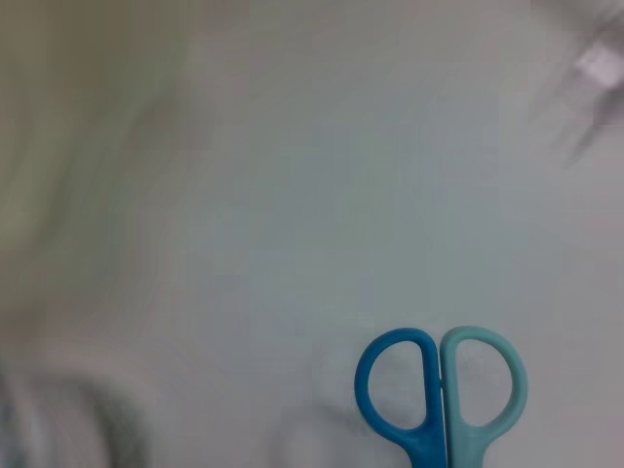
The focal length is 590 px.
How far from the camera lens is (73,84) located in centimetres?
23.4

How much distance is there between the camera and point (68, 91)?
0.235m

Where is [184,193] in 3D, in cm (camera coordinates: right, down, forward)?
(-4.8, -1.7, 23.6)

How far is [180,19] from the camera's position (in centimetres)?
25.2

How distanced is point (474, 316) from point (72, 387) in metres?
0.152

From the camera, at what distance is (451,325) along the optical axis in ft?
0.761

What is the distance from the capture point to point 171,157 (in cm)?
23.9

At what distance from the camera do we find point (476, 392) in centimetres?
22.7

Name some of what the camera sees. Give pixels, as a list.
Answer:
- scissors [439,400]

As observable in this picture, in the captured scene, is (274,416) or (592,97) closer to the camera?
(274,416)

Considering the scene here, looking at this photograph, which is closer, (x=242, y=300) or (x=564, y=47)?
(x=242, y=300)

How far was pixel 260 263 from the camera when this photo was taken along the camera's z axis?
23.2cm

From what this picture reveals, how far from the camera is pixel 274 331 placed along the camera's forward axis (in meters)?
0.226

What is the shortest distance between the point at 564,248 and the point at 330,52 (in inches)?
4.97

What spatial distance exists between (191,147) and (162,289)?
0.058m

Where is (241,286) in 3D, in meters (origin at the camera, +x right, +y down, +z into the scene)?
(-0.025, 0.019, 0.229)

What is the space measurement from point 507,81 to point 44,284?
205mm
